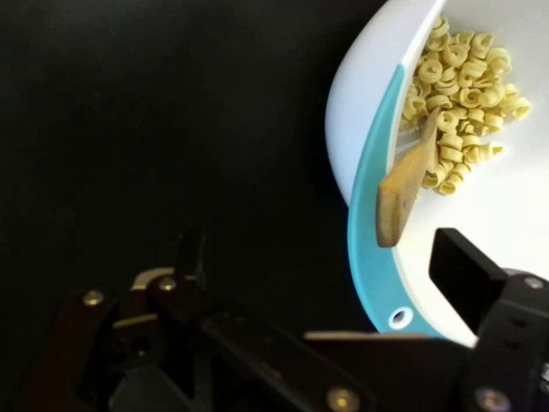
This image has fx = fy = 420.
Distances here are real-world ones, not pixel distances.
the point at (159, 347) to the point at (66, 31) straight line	237 mm.
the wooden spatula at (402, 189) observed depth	173 mm.
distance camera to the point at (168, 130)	308 mm.
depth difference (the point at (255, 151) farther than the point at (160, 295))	237 mm.
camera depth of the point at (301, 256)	395 mm.
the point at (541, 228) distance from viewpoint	377 mm.
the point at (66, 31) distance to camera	263 mm.
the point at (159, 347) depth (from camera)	114 mm.
